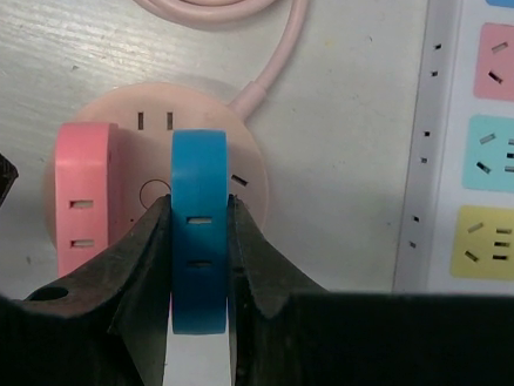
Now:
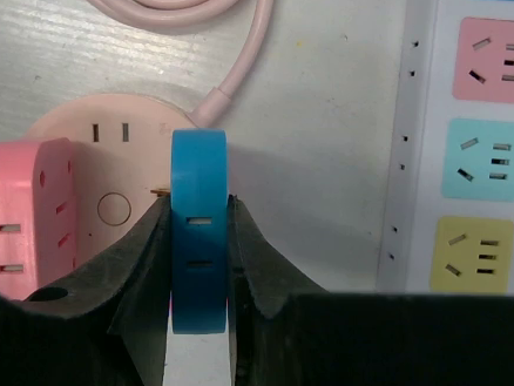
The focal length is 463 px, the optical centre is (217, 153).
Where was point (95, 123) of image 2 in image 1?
[140, 111]
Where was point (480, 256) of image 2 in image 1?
[495, 243]
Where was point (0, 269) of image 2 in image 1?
[71, 244]
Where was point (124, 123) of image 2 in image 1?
[169, 112]
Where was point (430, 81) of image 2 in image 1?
[453, 80]
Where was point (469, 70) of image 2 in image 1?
[489, 71]
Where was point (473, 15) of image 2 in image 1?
[492, 21]
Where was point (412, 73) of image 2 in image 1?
[434, 73]
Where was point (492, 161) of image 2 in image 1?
[507, 155]
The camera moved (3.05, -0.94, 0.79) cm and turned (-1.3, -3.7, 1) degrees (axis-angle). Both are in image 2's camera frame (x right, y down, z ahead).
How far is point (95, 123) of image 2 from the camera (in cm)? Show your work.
Match in image 1: (140, 111)
Lens distortion: small
With the camera's turn undone = (140, 111) rotated by (1.3, 3.7, -1) degrees = (169, 102)
Disparity in x = 169 - 95 = 74 px
Pixels from centre = 169 - 217 = -48 px
Depth = (focal length * move right - pixels from centre * move ahead) / disparity = (463 * 3.05 - (-48) * 0.79) / 74 = (1412.15 - (-37.92)) / 74 = 1450.07 / 74 = 19.6 cm
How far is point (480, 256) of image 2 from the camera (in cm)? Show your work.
Match in image 1: (495, 243)
Lens distortion: small
With the camera's turn undone = (495, 243) rotated by (1.3, 3.7, -1) degrees = (538, 230)
Disparity in x = 538 - 480 = 58 px
Pixels from centre = 538 - 217 = 321 px
Depth = (focal length * move right - pixels from centre * move ahead) / disparity = (463 * 3.05 - 321 * 0.79) / 58 = (1412.15 - 253.59) / 58 = 1158.56 / 58 = 20.0 cm
